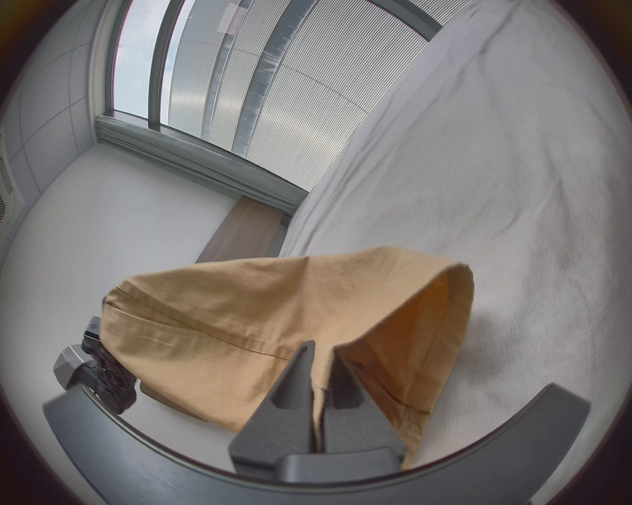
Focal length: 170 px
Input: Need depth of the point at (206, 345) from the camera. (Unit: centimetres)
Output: Maybe 15.0 centimetres.
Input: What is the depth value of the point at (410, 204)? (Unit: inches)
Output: Approximately 8.6 inches.
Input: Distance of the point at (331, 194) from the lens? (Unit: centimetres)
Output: Roughly 63.1 centimetres.
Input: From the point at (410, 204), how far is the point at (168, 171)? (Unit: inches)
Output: Close to 73.7 inches.
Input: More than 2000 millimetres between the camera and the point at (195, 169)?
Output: nope
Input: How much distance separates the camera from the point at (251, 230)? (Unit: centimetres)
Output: Roughly 120.9 centimetres from the viewpoint.
